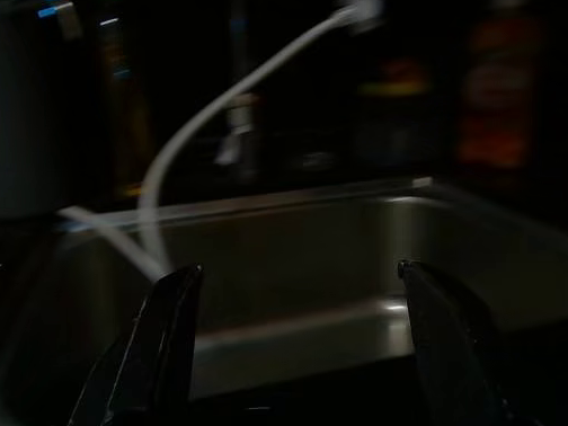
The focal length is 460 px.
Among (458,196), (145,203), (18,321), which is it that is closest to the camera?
(18,321)

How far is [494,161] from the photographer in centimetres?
64.2

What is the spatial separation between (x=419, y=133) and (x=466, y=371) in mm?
646

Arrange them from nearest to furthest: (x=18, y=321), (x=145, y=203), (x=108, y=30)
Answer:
(x=18, y=321) < (x=145, y=203) < (x=108, y=30)

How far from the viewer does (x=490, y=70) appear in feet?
2.034

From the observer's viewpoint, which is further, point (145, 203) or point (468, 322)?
point (145, 203)

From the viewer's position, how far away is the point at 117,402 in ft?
0.214

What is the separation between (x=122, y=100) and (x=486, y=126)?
19.10 inches

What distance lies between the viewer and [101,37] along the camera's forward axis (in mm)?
532

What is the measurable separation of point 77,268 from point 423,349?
0.492 meters

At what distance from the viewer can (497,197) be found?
56.4cm

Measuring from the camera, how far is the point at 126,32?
1.778 feet

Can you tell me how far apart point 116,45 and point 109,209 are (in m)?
0.199

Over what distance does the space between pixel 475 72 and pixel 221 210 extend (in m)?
0.394

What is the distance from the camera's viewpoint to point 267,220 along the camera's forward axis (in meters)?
0.609

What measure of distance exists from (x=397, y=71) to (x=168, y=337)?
2.102 feet

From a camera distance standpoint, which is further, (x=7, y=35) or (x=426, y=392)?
(x=7, y=35)

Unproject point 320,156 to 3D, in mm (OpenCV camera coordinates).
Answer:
(54, -86, 686)

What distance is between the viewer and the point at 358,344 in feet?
2.080

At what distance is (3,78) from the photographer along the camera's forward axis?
0.463m

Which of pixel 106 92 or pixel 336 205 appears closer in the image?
pixel 106 92

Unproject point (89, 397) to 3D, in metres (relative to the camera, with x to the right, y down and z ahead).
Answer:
(-0.029, 0.028, 0.067)

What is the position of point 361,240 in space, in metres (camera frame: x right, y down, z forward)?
(0.108, 0.039, 0.650)
